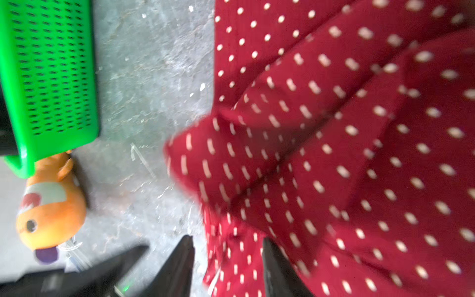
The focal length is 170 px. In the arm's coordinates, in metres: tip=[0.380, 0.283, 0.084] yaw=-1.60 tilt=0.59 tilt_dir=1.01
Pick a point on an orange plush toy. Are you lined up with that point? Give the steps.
Orange plush toy: pixel (51, 206)
Going straight down, the gripper lands at: (268, 194)
Gap right in the image ≈ -0.390 m
Gap up in the image ≈ -0.089 m
Image right, in the arm's axes = (cos(yaw), sin(yaw)) = (cos(-1.60), sin(-1.60)) = (-0.029, -1.000)
Image up, in the arm's axes = (-sin(yaw), cos(yaw)) = (1.000, -0.029)
Move = gap right × image right + gap up × image up = -0.390 × (-0.029, -1.000) + (-0.089) × (1.000, -0.029) = (-0.078, 0.393) m
New position = tip + move = (0.380, 0.283) + (-0.078, 0.393) = (0.302, 0.676) m
Distance to move = √((-0.078)² + 0.393²) = 0.401 m
Lined up (within 0.02 m)? 0.401 ≥ 0.02, so no
